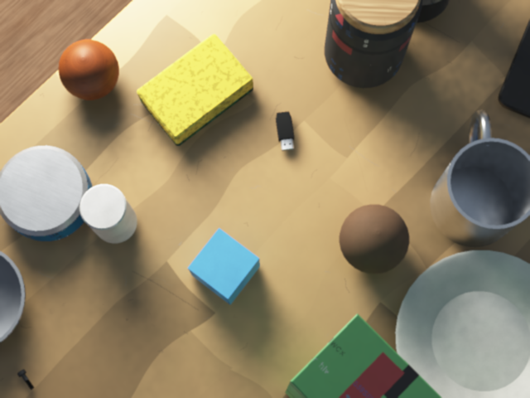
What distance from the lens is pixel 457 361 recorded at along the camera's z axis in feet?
2.692

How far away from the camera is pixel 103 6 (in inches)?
64.61

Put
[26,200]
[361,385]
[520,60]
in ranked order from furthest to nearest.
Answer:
[520,60] → [26,200] → [361,385]

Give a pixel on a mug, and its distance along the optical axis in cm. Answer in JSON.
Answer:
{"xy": [482, 188], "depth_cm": 85.7}

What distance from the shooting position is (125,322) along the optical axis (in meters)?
0.836

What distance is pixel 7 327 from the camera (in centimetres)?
82.2

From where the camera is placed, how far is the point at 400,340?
808 millimetres

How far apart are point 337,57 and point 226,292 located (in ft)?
0.780

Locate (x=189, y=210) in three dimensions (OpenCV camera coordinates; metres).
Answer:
(-0.071, 0.011, 0.859)

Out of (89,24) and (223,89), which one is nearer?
(223,89)

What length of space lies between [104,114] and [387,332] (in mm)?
339

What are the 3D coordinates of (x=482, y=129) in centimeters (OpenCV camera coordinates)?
(19.0, -6.0, 79.7)

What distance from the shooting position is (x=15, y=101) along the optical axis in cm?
160.1

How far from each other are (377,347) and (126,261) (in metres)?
0.358

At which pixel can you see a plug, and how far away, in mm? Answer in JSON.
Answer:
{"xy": [285, 130], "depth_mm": 866}

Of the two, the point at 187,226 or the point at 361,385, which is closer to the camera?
the point at 361,385

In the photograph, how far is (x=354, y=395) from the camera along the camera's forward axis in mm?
545

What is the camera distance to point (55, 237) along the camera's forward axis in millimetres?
838

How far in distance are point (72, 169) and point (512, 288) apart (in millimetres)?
415
